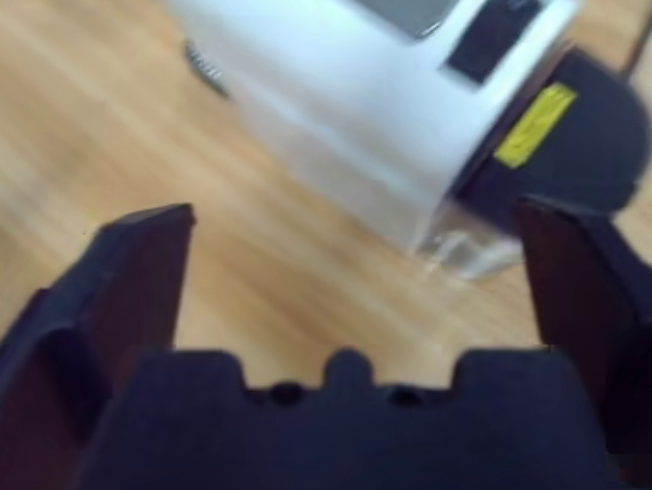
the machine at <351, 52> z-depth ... 21.7 cm
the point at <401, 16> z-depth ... 20.5 cm
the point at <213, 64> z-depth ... 31.4 cm
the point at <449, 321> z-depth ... 39.8 cm
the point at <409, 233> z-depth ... 33.3 cm
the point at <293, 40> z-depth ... 23.2 cm
